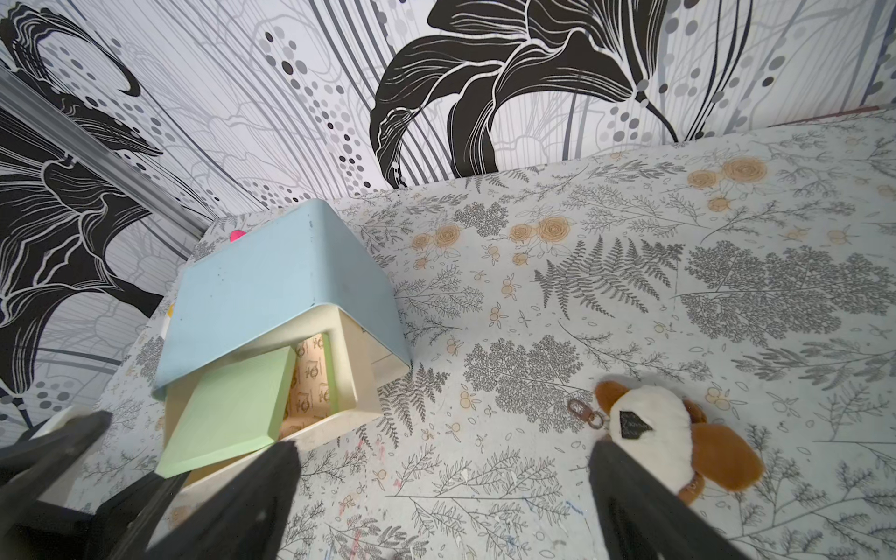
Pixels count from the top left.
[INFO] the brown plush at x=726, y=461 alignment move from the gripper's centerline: right: 19.8 cm; down: 11.8 cm
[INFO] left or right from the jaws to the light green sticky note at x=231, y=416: left
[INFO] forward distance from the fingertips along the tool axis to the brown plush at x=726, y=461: 8.3 cm
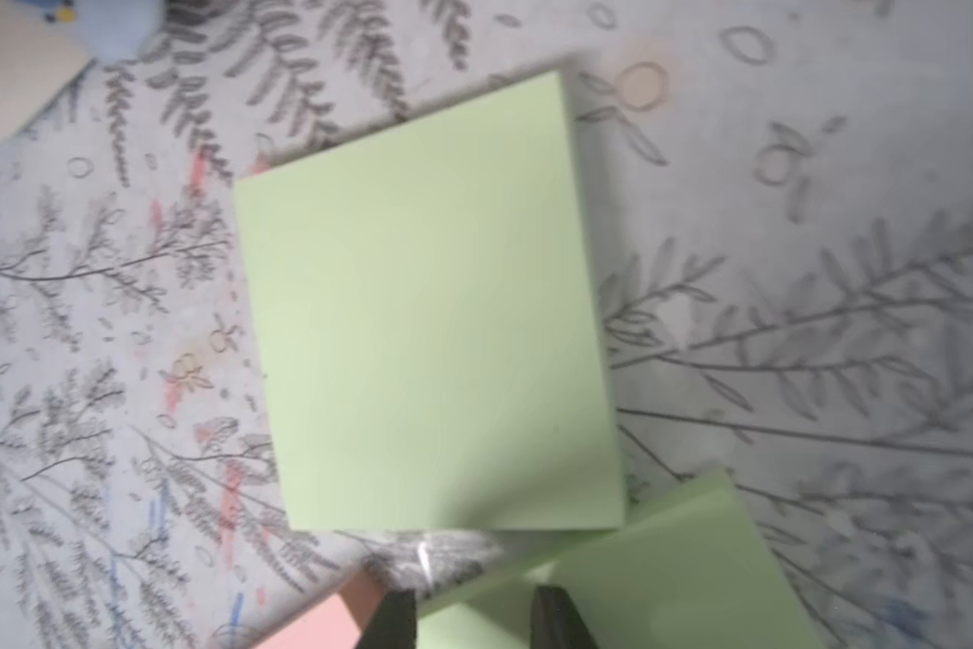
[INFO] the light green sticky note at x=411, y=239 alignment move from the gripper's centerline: left: 1.3 cm; up: 5.6 cm
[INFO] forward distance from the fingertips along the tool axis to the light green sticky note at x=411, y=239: 3.7 cm
